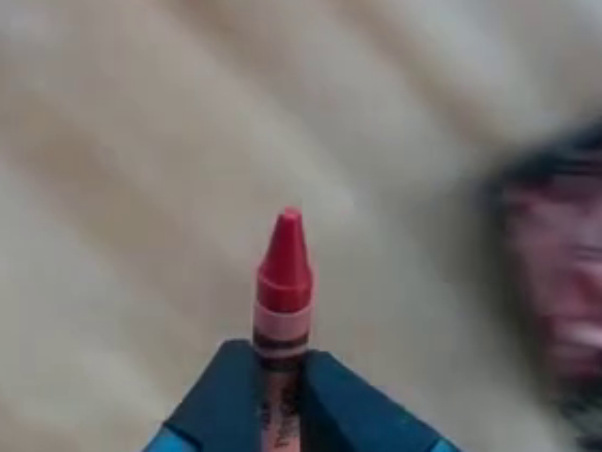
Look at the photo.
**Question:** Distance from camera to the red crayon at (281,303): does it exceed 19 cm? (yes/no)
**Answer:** No

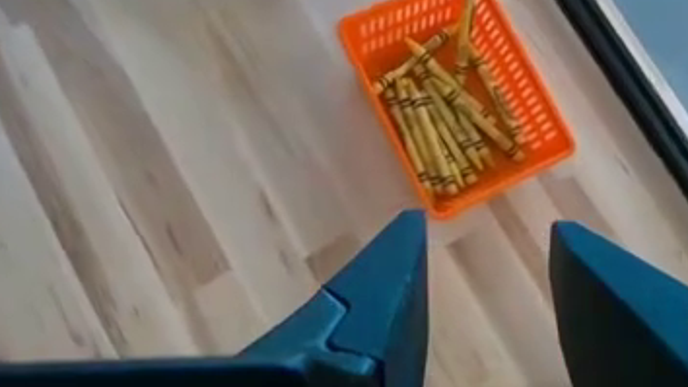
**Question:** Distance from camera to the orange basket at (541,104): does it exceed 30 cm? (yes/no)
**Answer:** Yes

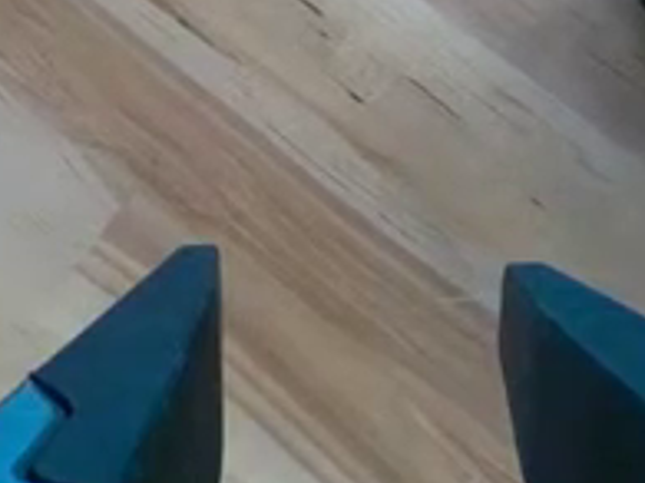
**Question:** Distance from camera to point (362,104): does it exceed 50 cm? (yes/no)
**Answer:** No

